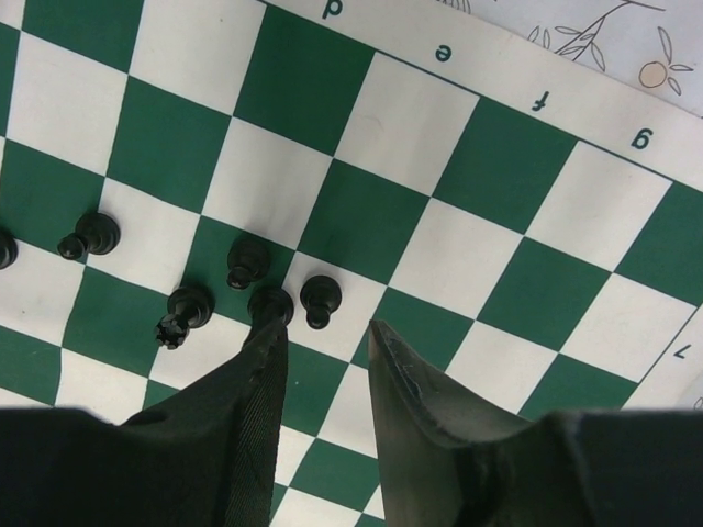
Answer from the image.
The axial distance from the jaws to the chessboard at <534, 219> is 0.04 meters.
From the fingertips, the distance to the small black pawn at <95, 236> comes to 0.09 meters.
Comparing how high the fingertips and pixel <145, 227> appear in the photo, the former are lower.
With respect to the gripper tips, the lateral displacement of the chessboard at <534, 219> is 0.07 meters to the right.
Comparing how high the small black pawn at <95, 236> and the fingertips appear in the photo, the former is higher.
